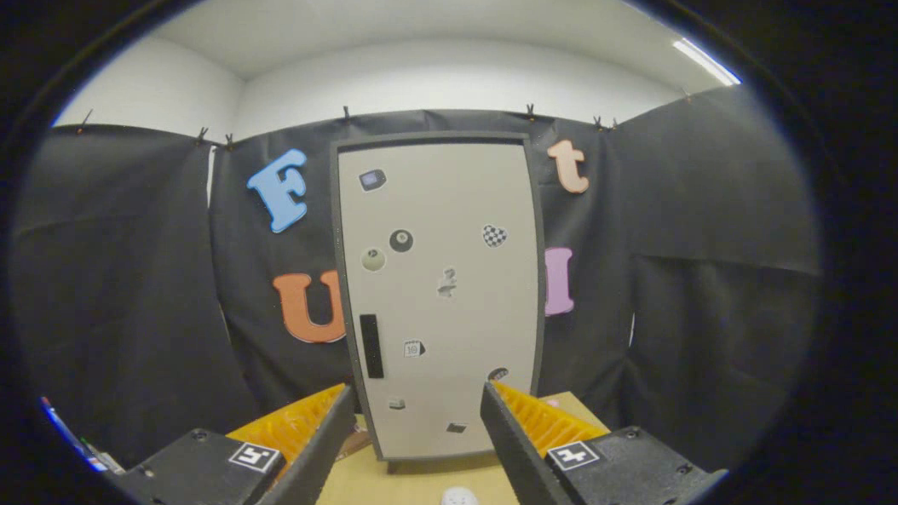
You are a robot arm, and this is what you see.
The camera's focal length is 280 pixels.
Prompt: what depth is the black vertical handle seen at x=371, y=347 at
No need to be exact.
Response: 54 cm.

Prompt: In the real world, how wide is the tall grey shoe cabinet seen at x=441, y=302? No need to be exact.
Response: 39 cm.

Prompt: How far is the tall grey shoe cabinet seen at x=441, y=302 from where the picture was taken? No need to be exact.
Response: 52 cm.

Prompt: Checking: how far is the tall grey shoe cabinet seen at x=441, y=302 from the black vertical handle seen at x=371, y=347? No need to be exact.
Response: 17 cm.

